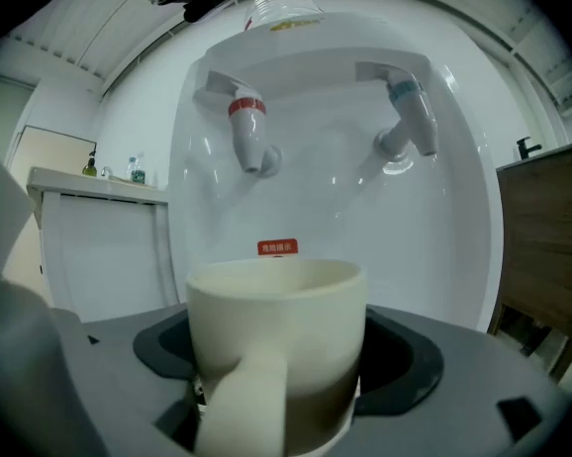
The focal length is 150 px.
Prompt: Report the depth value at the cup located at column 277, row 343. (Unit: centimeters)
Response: approximately 6.7 cm

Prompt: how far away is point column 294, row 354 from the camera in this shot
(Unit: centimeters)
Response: approximately 6.9 cm

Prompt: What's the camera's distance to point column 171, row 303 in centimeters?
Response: approximately 47.5 cm

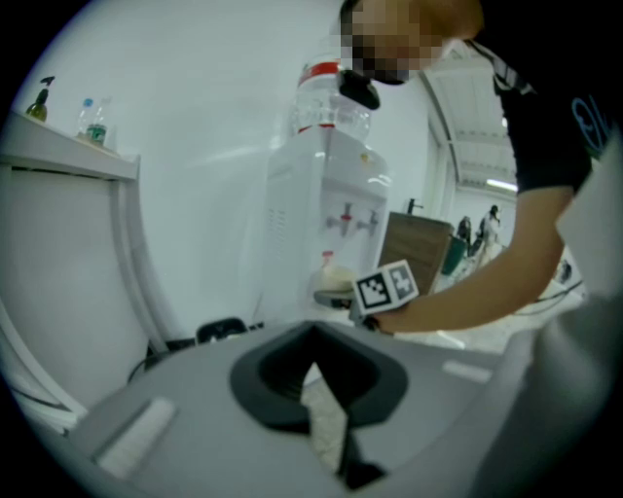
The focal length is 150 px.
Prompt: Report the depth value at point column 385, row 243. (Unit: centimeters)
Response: approximately 121.3 cm

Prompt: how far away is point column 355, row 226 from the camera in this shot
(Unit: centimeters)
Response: approximately 38.7 cm

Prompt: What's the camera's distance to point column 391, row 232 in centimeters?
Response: approximately 115.7 cm

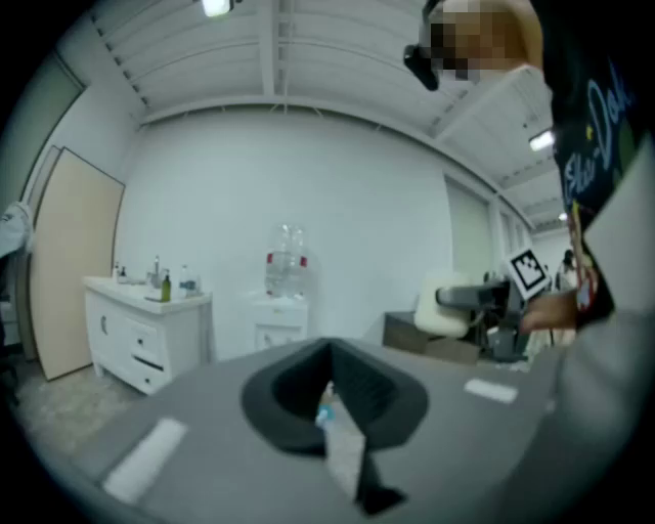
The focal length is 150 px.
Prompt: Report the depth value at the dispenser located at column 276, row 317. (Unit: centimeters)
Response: approximately 77.0 cm

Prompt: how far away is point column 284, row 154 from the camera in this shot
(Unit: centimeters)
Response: approximately 125.8 cm

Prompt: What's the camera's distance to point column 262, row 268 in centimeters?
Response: approximately 111.2 cm

